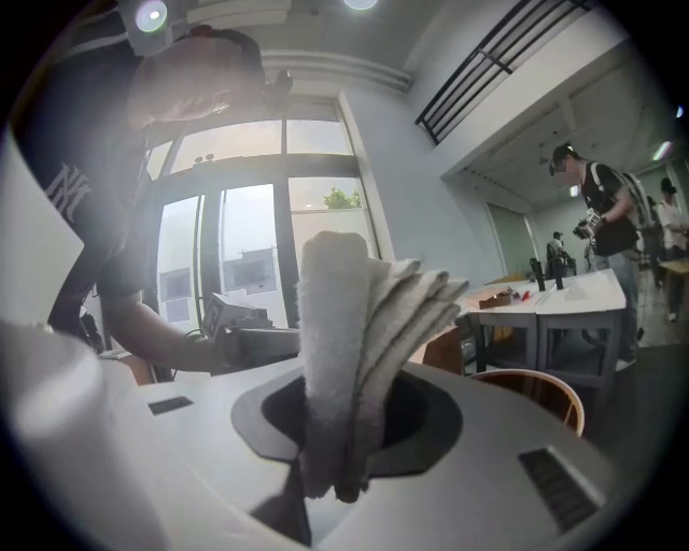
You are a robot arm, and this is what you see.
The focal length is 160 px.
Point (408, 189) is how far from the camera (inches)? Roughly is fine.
Point (408, 189) sits 70 inches from the camera.
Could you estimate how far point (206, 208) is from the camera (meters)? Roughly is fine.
Point (206, 208) sits 1.34 meters from the camera.
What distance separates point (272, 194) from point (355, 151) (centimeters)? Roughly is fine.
Point (355, 151) lies at a distance from point (272, 194) of about 126 centimeters.
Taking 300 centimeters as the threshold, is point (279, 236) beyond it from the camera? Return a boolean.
False
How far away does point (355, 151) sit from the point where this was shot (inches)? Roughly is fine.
From the lens, point (355, 151) is about 75 inches away.
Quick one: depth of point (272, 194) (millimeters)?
The distance from the camera to point (272, 194) is 1610 millimeters.
